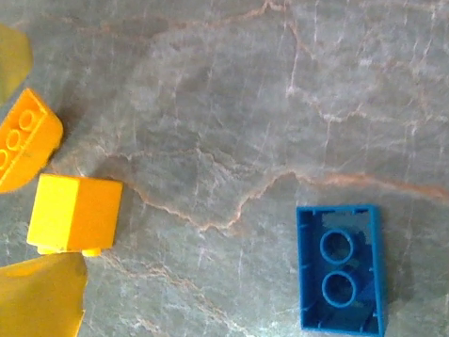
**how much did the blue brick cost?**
can't tell from the photo

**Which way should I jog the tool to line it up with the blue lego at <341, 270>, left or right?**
Right, as far as I can tell.

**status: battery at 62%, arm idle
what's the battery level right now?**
62%

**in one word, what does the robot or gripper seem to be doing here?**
grasping

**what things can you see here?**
toy bricks, yellow gripper fingers, a grey stone-like surface

